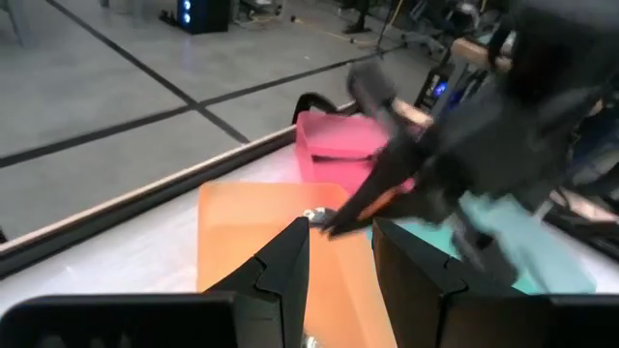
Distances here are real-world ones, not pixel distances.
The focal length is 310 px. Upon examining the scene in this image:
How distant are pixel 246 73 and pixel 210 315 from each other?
2.777 m

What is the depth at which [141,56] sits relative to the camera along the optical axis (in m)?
2.426

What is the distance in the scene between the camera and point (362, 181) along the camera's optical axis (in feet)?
1.787

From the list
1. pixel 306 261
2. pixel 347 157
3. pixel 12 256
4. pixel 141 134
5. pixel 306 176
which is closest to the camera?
pixel 306 261

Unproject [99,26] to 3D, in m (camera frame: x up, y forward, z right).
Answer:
(1.282, 2.637, -1.818)

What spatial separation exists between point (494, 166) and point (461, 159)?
0.019 m

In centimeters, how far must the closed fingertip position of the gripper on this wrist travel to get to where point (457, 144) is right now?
11.7

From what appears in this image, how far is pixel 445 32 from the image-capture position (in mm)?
4168

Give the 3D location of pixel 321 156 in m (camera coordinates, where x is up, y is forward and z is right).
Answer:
(0.038, 0.570, 0.016)

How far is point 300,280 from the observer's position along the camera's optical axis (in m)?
0.077

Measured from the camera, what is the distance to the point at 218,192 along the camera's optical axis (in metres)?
0.371

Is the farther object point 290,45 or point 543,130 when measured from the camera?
point 290,45

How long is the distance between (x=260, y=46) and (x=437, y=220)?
3280mm

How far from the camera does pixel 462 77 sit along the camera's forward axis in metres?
1.818

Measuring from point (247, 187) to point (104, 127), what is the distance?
1.738 m

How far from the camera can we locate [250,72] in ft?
8.741

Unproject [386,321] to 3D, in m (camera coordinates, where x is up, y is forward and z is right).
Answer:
(-0.166, 0.359, 0.085)

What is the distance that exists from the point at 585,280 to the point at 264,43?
329.7cm

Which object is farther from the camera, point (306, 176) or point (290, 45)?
point (290, 45)

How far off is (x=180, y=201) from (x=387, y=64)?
11.843 feet

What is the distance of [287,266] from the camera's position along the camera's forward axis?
2.73 inches

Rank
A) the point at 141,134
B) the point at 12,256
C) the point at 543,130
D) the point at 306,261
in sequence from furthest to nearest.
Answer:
the point at 141,134
the point at 12,256
the point at 543,130
the point at 306,261

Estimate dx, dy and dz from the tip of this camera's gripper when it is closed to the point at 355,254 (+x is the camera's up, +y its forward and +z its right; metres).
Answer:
(-0.085, 0.309, 0.047)

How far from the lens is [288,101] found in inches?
96.25

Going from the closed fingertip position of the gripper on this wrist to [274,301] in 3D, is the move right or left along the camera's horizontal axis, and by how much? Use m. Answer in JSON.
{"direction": "left", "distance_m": 0.017}

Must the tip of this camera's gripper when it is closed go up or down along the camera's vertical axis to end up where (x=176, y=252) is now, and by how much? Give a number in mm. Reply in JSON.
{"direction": "down", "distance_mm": 68}

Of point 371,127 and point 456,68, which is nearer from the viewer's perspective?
point 371,127
